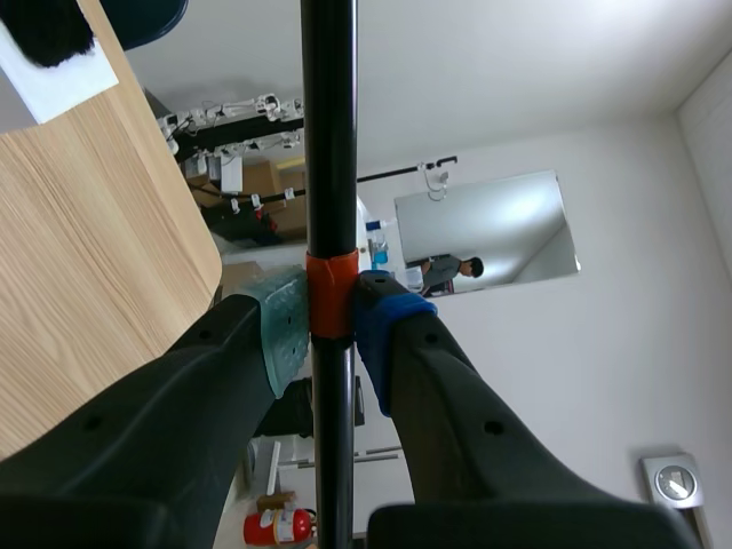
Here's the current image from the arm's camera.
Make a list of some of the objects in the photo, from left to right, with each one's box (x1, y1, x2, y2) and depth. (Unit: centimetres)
1. black brush: [0, 0, 94, 67]; 29.6 cm
2. cardboard box: [188, 161, 283, 207]; 232.1 cm
3. cardboard box: [256, 492, 296, 514]; 244.3 cm
4. cardboard box: [264, 172, 307, 240]; 245.9 cm
5. rectangular mirror: [396, 172, 580, 296]; 259.7 cm

